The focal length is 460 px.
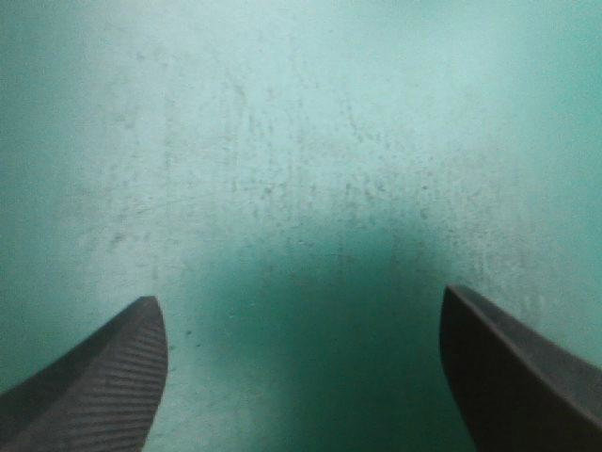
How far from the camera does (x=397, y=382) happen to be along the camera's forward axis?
1.131 feet

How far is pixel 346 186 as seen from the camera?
0.38 m

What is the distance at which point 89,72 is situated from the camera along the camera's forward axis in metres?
0.32

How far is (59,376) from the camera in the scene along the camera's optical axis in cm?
8.1

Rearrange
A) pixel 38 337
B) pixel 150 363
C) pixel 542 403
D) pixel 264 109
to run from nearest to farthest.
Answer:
pixel 542 403 → pixel 150 363 → pixel 38 337 → pixel 264 109

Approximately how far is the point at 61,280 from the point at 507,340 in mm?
270

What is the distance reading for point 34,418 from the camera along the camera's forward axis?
0.07 metres

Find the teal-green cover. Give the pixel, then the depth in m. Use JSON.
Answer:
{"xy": [302, 169], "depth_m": 0.373}

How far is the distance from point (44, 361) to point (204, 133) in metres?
0.18

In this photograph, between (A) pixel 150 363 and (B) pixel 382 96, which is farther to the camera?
(B) pixel 382 96

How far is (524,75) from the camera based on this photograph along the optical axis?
0.43 m

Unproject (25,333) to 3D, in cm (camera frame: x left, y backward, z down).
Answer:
(15.7, -27.2, 7.6)

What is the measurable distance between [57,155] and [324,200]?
19.1 centimetres

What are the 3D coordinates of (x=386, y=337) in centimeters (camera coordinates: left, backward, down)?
(-6.7, -35.2, 10.2)

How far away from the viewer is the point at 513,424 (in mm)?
85

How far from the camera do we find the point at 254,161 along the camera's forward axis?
359 mm

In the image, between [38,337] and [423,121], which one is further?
[423,121]

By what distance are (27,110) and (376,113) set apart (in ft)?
0.87
